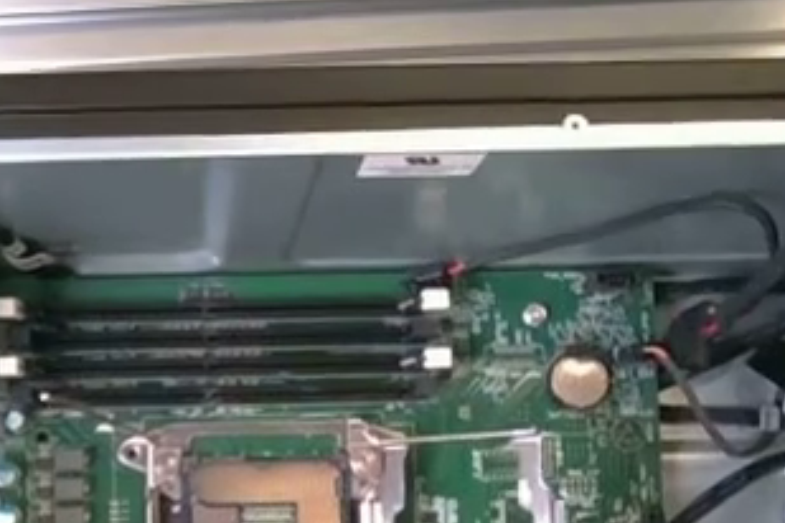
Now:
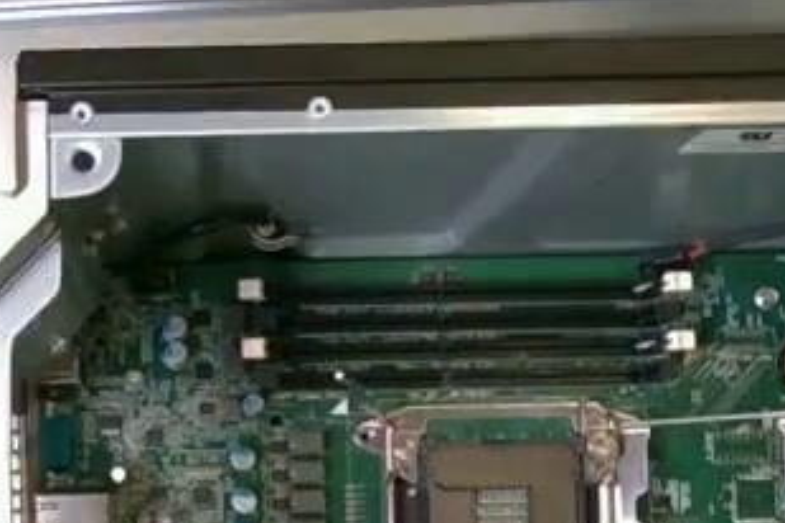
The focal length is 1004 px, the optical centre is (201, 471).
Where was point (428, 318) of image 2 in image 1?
[193, 335]
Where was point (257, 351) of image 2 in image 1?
[11, 369]
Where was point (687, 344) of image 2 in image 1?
[444, 361]
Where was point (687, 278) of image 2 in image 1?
[443, 295]
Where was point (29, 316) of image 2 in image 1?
out of view
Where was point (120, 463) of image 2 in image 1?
out of view
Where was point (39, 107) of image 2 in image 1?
out of view
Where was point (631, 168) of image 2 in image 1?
[324, 190]
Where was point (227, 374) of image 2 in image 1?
out of view
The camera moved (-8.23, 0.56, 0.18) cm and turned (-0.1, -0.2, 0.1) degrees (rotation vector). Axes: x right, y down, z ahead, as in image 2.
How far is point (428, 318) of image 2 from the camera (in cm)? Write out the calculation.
Match in image 1: (193, 335)
Lens distortion: small
Without the rotation = (193, 335) rotated by (0.1, 0.2, -0.1) degrees = (196, 333)
Disparity in x = 196 - 428 = -232 px
Pixels from centre = 196 - 201 = -5 px
Depth = (focal length * move right - pixels from centre * move ahead) / disparity = (1004 * (-8.23) - (-5) * 0.18) / (-232) = (-8262.92 - (-0.9)) / (-232) = -8262.02 / (-232) = 35.6 cm
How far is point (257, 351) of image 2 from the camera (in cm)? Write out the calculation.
Match in image 1: (11, 369)
Lens distortion: small
Without the rotation = (11, 369) rotated by (0.1, 0.2, -0.1) degrees = (14, 368)
Disparity in x = 14 - 257 = -243 px
Pixels from centre = 14 - 201 = -187 px
Depth = (focal length * move right - pixels from centre * move ahead) / disparity = (1004 * (-8.23) - (-187) * 0.18) / (-243) = (-8262.92 - (-33.66)) / (-243) = -8229.26 / (-243) = 33.9 cm
